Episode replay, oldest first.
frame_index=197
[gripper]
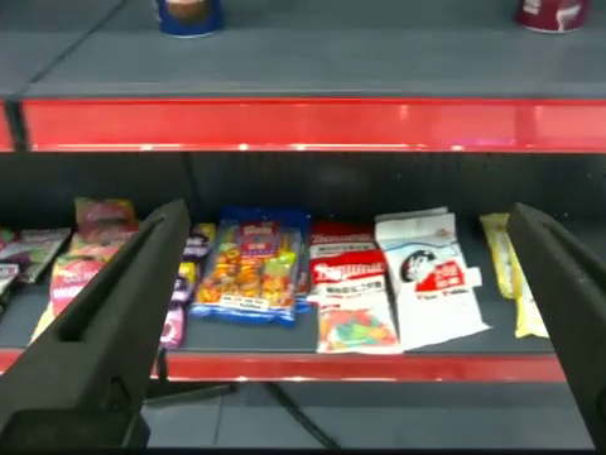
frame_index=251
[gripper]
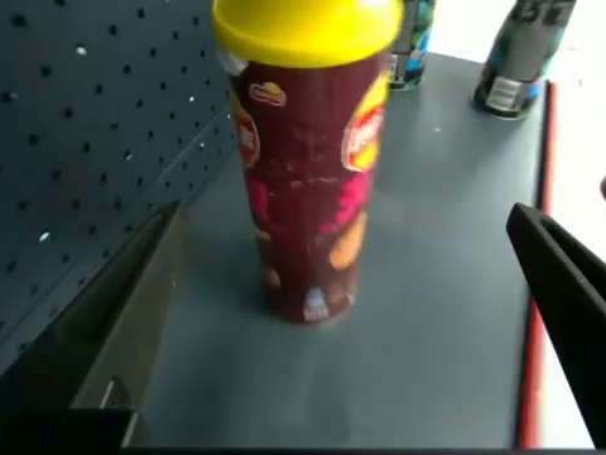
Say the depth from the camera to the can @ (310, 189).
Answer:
7.5 in
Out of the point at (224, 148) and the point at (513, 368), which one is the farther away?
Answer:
The point at (224, 148)
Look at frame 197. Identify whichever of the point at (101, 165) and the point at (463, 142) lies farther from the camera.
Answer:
The point at (101, 165)
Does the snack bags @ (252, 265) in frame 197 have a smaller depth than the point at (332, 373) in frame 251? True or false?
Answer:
False
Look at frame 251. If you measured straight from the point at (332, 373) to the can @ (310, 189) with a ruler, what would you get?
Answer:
5.5 in
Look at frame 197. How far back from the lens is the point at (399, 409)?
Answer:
37.3 in
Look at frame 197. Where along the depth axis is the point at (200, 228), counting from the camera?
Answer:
30.9 in
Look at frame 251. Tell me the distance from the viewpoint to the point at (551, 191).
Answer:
14.6 in
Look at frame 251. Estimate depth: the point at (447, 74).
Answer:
19.8 in
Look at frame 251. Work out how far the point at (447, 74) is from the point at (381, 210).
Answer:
9.7 in
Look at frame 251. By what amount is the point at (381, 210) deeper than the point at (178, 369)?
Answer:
3.3 in
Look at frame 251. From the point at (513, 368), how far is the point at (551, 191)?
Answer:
7.4 in
